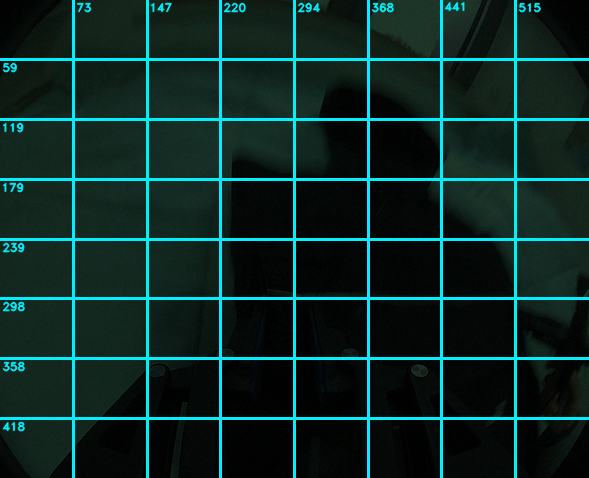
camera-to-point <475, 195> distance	432 mm
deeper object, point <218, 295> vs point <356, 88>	point <356, 88>
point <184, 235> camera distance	173 mm
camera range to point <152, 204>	175 mm
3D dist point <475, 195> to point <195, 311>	650 mm
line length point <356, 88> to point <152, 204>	335 mm
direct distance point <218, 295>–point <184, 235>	60 mm
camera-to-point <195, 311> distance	145 mm
